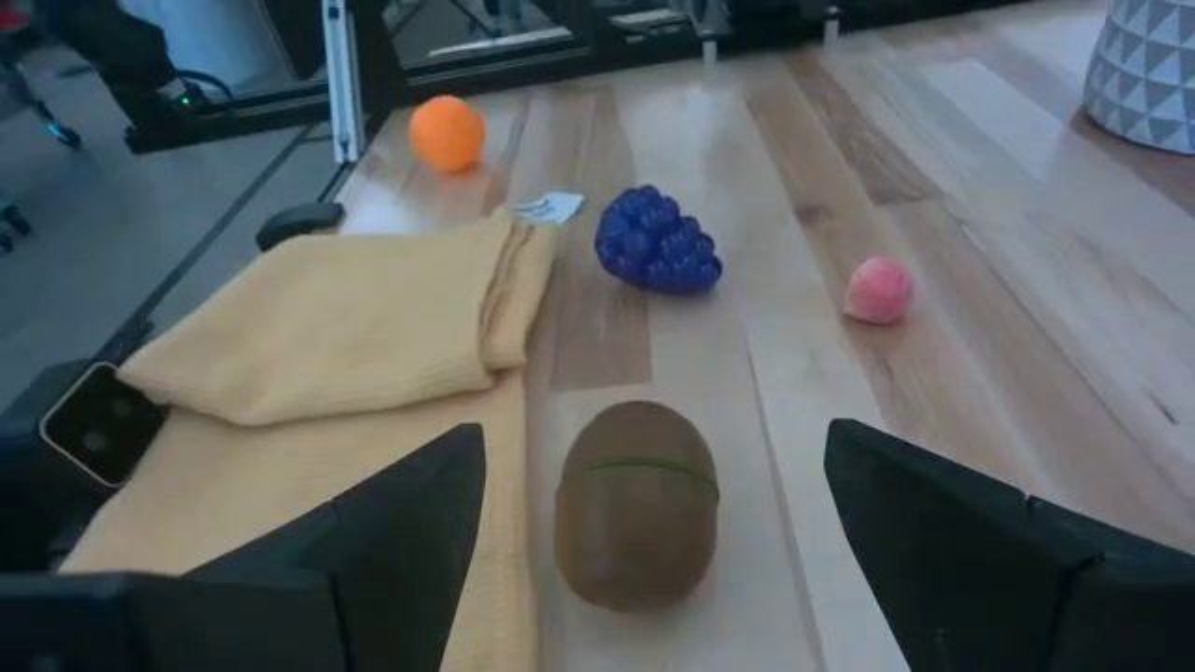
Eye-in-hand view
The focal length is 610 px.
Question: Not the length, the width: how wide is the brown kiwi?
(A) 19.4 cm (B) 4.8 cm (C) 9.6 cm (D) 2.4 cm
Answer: (B) 4.8 cm

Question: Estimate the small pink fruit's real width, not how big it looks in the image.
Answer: 2.6 cm

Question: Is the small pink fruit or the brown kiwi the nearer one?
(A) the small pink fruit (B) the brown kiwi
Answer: (B) the brown kiwi

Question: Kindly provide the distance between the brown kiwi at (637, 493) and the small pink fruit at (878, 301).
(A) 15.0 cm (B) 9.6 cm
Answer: (A) 15.0 cm

